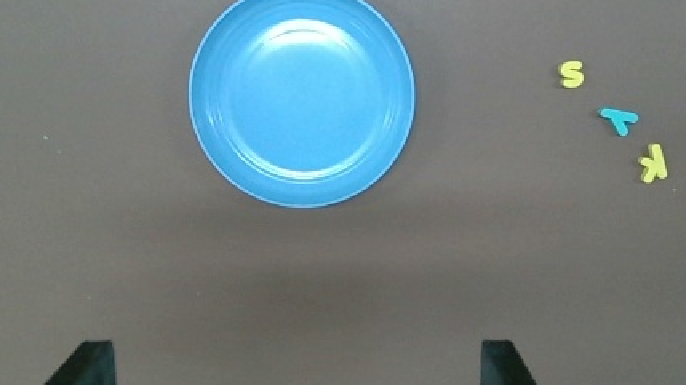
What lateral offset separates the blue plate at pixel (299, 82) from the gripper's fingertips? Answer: 1.0 inches to the left
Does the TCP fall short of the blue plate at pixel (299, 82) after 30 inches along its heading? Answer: no
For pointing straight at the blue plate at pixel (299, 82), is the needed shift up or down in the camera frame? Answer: up
